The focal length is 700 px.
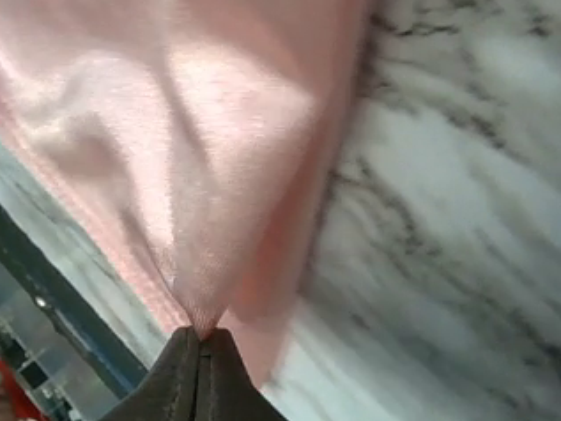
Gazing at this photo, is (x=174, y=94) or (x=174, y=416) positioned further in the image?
(x=174, y=94)

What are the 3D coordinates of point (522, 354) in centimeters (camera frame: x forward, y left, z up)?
(10.3, -3.6, -2.1)

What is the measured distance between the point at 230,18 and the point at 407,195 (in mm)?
36

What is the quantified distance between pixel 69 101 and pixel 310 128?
0.077 m

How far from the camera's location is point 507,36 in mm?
73

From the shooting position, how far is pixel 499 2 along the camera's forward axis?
2.82 inches

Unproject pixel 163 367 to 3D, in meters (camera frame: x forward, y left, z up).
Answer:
(0.115, 0.020, -0.026)

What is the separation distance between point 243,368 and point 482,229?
0.047 meters

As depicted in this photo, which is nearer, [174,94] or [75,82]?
[174,94]

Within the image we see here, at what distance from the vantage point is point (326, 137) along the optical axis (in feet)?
0.345

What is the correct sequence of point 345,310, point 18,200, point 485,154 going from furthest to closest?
1. point 18,200
2. point 345,310
3. point 485,154

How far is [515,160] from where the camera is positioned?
0.270ft

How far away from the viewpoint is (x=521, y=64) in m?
0.074

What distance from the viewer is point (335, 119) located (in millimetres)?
102

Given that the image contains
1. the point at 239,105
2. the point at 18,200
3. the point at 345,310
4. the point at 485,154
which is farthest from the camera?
the point at 18,200

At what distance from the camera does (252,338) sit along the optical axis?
17.0 cm

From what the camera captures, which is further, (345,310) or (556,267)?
(345,310)

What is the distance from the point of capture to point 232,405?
0.319 feet

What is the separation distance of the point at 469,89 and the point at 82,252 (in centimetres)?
23.2

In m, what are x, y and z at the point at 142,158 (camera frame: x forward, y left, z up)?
(0.143, 0.029, 0.011)

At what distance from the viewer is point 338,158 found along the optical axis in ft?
0.354
